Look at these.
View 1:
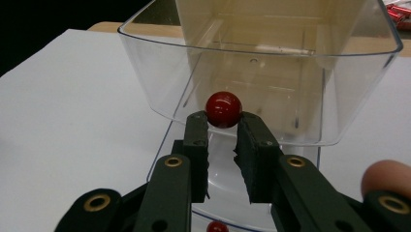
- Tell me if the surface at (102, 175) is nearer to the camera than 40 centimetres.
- yes
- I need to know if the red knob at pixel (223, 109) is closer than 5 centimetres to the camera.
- no
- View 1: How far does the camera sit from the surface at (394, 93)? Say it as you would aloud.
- twenty-seven centimetres
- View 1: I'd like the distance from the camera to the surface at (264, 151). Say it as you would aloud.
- seven centimetres
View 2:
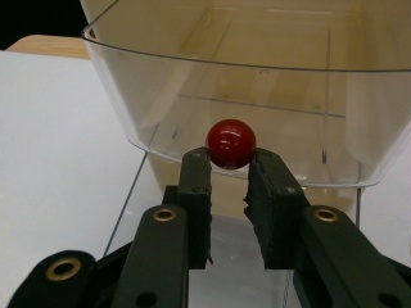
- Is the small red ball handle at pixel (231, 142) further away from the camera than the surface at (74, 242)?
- no
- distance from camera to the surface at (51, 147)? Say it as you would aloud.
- thirty centimetres
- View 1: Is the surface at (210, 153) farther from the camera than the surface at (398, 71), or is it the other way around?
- the surface at (398, 71)
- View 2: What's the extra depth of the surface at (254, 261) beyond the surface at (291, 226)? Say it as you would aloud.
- thirteen centimetres
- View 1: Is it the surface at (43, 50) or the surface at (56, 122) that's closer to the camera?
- the surface at (56, 122)
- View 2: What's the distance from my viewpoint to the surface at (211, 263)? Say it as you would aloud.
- twenty-one centimetres
